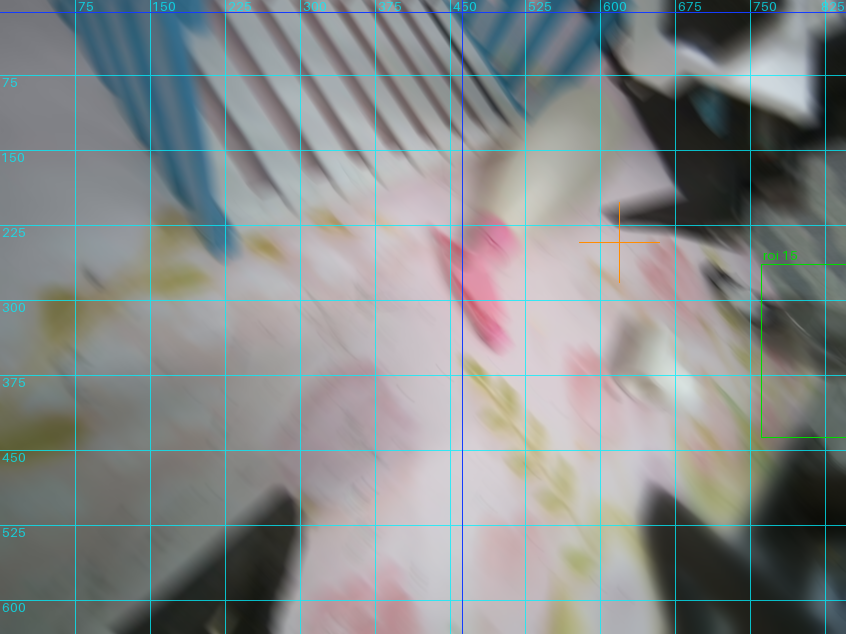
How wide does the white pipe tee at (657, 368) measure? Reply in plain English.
The span of the white pipe tee at (657, 368) from edge to edge is 6.1 cm.

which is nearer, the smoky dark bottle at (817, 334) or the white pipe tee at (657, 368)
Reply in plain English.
Depth-wise, of the smoky dark bottle at (817, 334) and the white pipe tee at (657, 368), the nearer is the white pipe tee.

